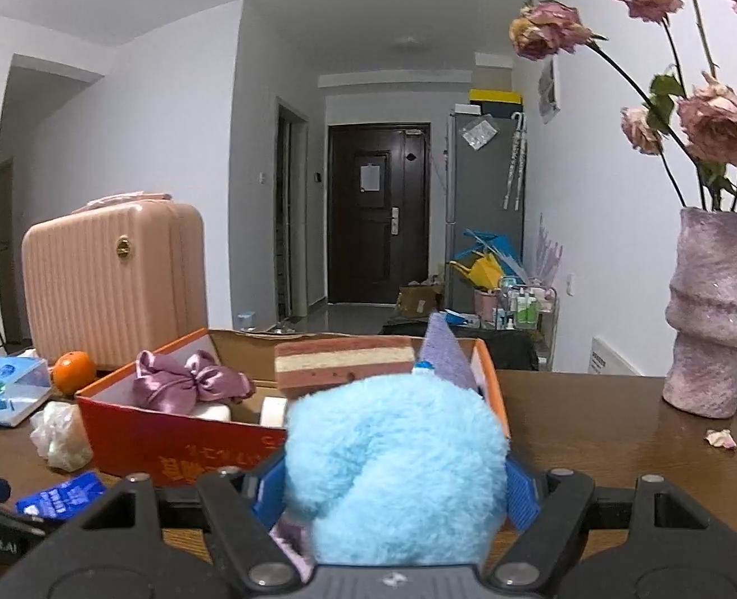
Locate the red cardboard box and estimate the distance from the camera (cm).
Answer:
(171,442), 25.6 cm

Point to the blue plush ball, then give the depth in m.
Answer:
(396, 470), 0.107 m

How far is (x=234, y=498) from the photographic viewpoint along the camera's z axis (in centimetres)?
8.0

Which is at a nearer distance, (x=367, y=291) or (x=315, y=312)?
(x=315, y=312)

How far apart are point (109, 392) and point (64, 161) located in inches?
150.28

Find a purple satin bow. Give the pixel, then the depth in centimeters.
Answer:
(188, 386), 34.1 centimeters

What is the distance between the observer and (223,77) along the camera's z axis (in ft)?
8.317

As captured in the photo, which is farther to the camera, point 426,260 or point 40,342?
point 426,260

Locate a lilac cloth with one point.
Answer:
[446,355]

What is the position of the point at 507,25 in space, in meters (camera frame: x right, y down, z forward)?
(1.000, -2.140, 2.576)

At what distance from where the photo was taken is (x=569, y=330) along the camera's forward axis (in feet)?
5.442

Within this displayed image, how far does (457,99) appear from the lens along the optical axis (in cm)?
427.6

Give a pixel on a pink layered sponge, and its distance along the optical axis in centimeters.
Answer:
(345, 363), 28.8 centimeters

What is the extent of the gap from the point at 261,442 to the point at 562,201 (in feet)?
6.385

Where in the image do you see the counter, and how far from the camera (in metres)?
(620,442), 0.331 metres

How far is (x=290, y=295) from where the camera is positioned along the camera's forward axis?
3.942 meters

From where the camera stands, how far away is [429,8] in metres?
2.655

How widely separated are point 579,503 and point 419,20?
368.8cm

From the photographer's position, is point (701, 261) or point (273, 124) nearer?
point (701, 261)

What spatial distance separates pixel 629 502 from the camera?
0.073 meters

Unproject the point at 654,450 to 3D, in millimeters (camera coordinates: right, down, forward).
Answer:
(270, 135, 308)

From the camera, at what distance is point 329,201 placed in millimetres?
4797

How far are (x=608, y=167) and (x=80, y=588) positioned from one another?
1.534 meters
